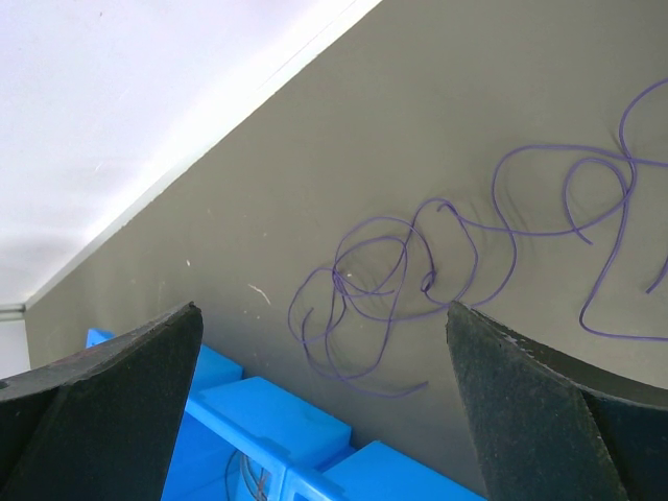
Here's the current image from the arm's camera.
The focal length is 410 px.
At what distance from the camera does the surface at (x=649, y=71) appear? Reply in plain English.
From where the picture was taken, the surface at (x=649, y=71) is about 26.7 cm away.

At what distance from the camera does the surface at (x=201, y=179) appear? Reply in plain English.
From where the picture was taken, the surface at (x=201, y=179) is about 52.7 cm away.

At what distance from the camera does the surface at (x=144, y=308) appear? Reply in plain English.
From where the picture was taken, the surface at (x=144, y=308) is about 59.1 cm away.

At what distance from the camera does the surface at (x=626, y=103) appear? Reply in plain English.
From where the picture was taken, the surface at (x=626, y=103) is about 27.3 cm away.

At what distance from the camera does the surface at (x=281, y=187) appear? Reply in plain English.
From where the picture was taken, the surface at (x=281, y=187) is about 44.8 cm away.

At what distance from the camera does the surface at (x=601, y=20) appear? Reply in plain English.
From where the picture was taken, the surface at (x=601, y=20) is about 28.3 cm away.

